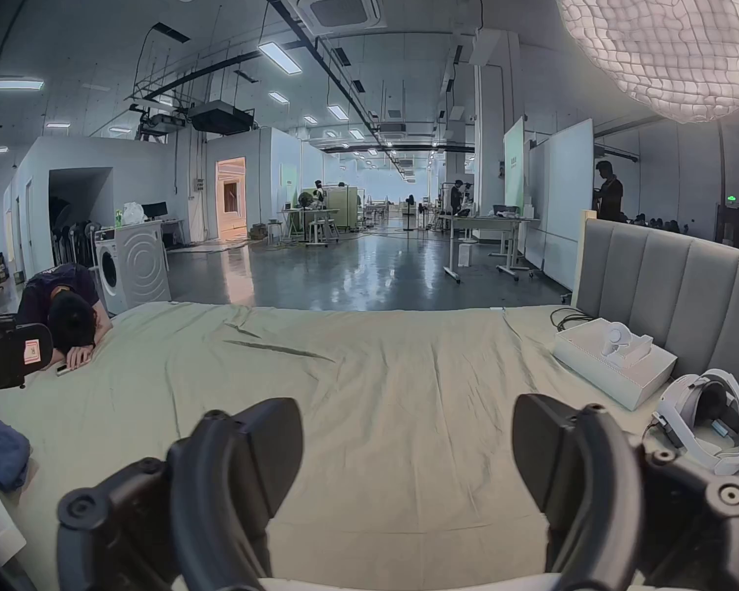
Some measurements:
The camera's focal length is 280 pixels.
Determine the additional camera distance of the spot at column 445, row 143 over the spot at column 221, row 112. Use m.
Relative to the camera, the spot at column 445, row 143 is deeper than the spot at column 221, row 112 by 1.34 m.

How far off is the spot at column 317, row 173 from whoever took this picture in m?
The spot at column 317, row 173 appears at a camera distance of 7.09 m.

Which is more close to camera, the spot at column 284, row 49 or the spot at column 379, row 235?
From the camera's viewpoint, the closer of the spot at column 284, row 49 and the spot at column 379, row 235 is the spot at column 284, row 49.

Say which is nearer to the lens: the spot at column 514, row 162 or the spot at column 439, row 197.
In the comparison between the spot at column 514, row 162 and the spot at column 439, row 197, the closer to the camera is the spot at column 514, row 162.

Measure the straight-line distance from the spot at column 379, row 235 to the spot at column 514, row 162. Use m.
distance from the spot at column 379, row 235 to the spot at column 514, row 162 is roughly 3.62 m

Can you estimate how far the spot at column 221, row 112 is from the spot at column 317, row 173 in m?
A straight line from the spot at column 317, row 173 to the spot at column 221, row 112 would be 3.07 m long.

